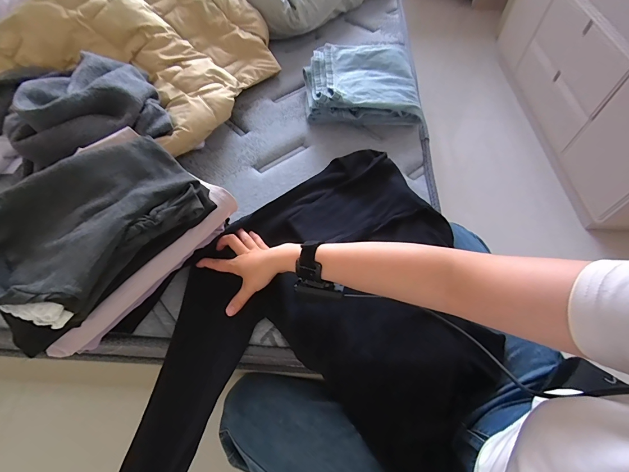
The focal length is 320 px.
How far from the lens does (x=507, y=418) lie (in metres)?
0.44

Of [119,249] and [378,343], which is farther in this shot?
[378,343]

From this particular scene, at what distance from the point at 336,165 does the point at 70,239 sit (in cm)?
44.1

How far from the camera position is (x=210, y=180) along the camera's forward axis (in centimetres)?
63.0

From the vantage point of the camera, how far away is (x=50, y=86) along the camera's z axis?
1.758 ft

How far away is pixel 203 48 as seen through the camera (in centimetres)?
77.0

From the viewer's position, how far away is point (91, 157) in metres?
0.43

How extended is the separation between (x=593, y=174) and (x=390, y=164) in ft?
3.10

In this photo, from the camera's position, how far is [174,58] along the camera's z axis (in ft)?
2.25

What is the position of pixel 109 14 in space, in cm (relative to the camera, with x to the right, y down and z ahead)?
(-42.6, -46.0, 65.6)

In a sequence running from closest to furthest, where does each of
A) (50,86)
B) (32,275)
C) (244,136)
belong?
(32,275), (50,86), (244,136)

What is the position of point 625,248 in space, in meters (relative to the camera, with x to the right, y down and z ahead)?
(1.170, 0.045, 1.188)

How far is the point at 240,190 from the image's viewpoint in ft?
2.02

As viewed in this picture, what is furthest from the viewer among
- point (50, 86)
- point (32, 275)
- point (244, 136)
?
point (244, 136)

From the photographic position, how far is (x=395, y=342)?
1.460ft

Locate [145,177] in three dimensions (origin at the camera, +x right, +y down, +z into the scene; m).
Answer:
(-0.243, -0.083, 0.453)

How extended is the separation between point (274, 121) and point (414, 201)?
0.37 metres

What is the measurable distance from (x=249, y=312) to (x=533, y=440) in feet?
1.15

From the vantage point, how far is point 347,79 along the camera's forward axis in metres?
0.72

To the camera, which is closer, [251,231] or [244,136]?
[251,231]

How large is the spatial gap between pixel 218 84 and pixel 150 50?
17.4cm

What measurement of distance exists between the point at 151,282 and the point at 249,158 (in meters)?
0.33

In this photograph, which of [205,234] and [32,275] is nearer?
[32,275]
